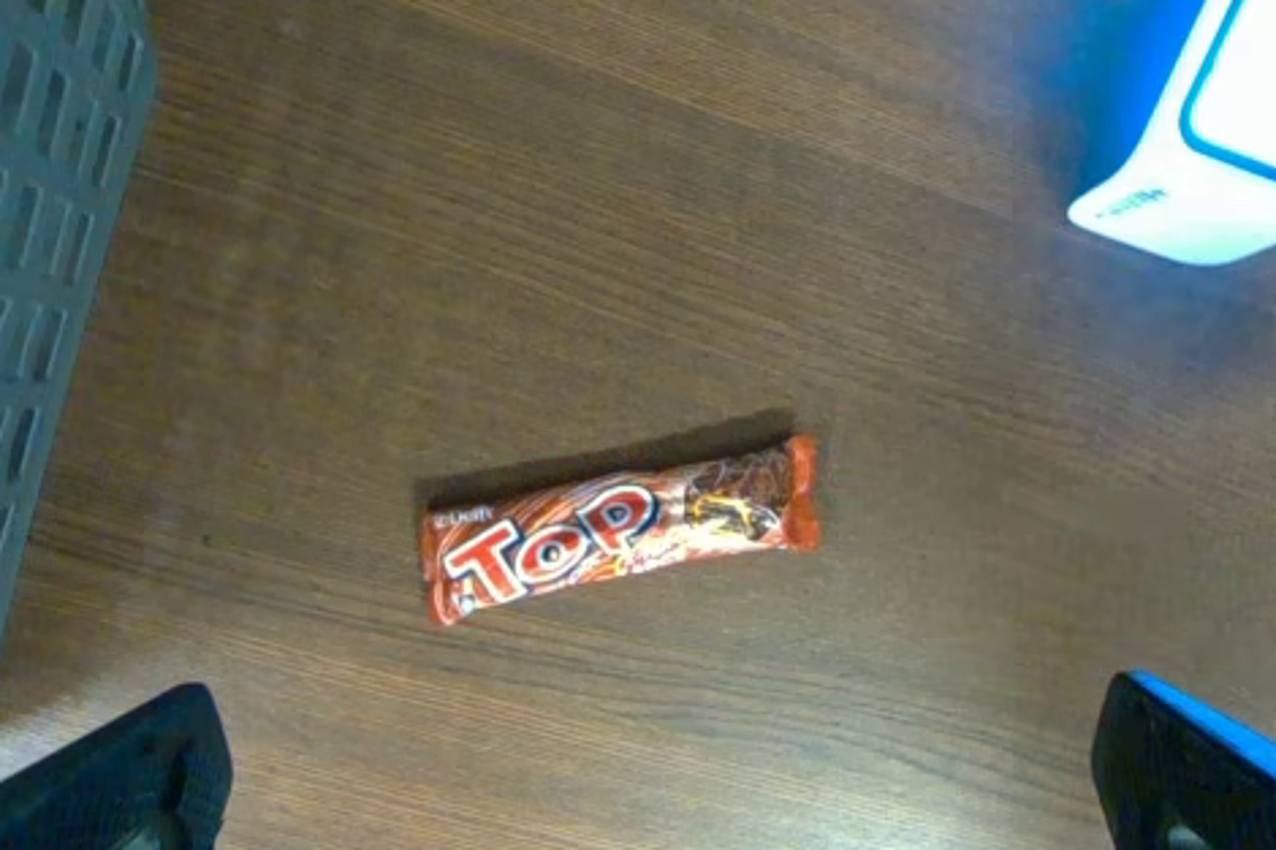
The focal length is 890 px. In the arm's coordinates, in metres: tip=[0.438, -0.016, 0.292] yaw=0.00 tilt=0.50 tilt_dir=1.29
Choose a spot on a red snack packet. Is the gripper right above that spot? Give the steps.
Red snack packet: at (590, 533)
Spot straight below the gripper: (564, 511)
Gap right in the picture ≈ 0.011 m
Gap up in the picture ≈ -0.009 m
Picture right, in the arm's axes = (cos(yaw), sin(yaw)) = (cos(0.00), sin(0.00)) = (1.000, 0.000)
Picture up, in the arm's axes = (-sin(yaw), cos(yaw)) = (0.000, 1.000)
Move = gap right × picture right + gap up × picture up = 0.011 × (1.000, 0.000) + (-0.009) × (0.000, 1.000) = (0.011, -0.009) m
Target = tip + move = (0.438, -0.016) + (0.011, -0.009) = (0.449, -0.025) m
Distance to move = √(0.011² + (-0.009)²) = 0.014 m
Lined up (within 0.02 m)? 0.014 < 0.02, so yes
